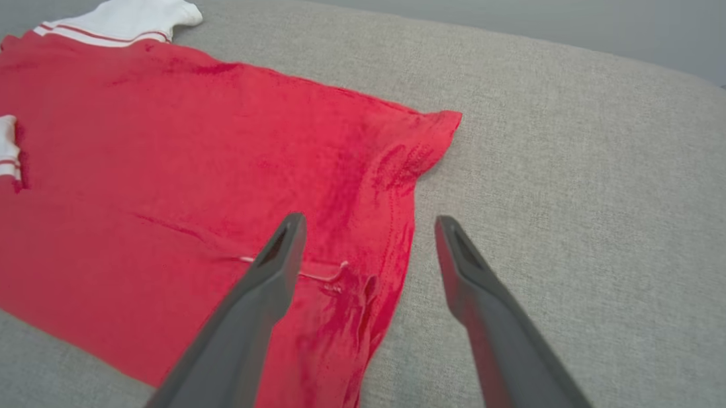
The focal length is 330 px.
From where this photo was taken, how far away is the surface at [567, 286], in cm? 20 centimeters
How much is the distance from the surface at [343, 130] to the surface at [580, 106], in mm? 199 millimeters
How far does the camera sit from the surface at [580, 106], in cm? 27 centimeters
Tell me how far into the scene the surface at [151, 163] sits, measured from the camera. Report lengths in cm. 24 centimeters
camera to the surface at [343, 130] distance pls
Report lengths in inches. 10 inches
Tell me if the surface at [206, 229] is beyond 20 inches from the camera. no
